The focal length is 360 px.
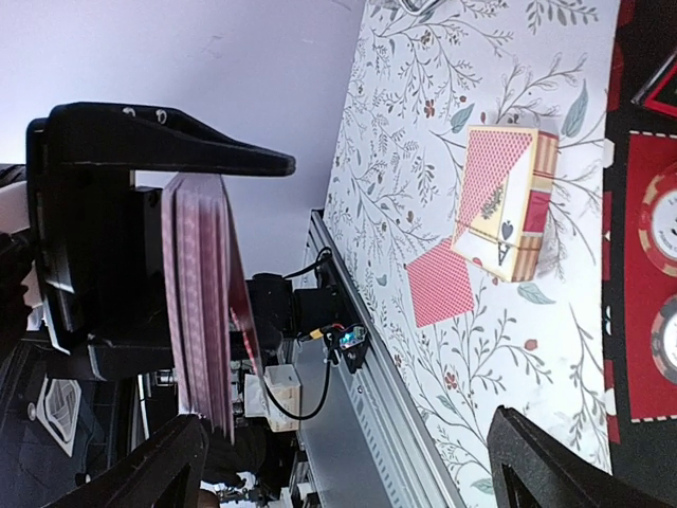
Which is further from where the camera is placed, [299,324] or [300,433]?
[300,433]

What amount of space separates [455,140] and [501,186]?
89 millimetres

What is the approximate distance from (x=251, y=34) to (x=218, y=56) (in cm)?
6.0

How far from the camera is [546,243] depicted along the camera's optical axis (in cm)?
19.1

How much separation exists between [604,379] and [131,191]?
244 millimetres

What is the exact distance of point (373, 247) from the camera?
42.5 centimetres

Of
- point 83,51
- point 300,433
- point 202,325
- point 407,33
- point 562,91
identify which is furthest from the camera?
point 300,433

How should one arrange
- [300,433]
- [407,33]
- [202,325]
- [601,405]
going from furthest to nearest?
[300,433], [407,33], [601,405], [202,325]

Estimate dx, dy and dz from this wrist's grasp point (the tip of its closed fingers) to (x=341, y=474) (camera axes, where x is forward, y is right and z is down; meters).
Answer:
(0.438, 0.000, 0.323)

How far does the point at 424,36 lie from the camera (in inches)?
11.88

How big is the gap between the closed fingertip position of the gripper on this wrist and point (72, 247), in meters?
0.11

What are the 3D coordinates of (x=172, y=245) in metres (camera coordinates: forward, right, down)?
(0.073, -0.036, -0.002)

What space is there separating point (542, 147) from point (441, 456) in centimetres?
26.5

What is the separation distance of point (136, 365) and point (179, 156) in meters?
0.08

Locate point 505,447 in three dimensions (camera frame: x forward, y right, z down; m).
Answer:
(0.082, 0.045, 0.053)

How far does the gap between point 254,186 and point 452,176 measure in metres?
0.43

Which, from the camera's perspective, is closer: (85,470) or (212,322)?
(212,322)

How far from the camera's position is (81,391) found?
3.77 m

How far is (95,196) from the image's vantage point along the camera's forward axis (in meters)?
0.11

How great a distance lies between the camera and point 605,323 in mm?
148

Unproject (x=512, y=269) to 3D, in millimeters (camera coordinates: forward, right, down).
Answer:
(193, 100, 10)

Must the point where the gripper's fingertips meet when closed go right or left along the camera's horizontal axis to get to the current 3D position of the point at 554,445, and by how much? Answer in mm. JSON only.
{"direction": "right", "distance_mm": 49}

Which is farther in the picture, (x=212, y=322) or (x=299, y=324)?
(x=299, y=324)

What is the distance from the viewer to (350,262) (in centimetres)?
49.5

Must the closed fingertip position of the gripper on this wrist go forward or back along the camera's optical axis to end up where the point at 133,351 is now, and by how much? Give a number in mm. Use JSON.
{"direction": "forward", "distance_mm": 25}

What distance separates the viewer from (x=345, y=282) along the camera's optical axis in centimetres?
50.2

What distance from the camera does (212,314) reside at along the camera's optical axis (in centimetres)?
7.4
